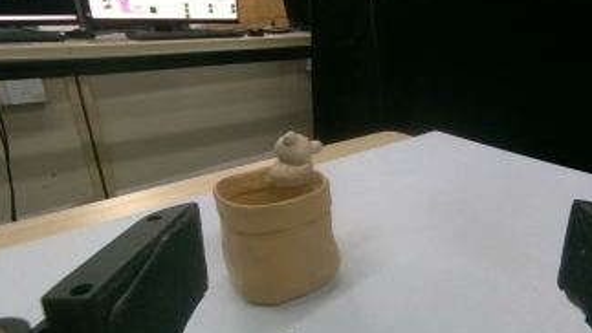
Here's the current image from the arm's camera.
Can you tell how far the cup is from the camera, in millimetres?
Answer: 249mm.
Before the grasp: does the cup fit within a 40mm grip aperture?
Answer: No.
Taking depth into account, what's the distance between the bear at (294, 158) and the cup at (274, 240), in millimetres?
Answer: 63mm.
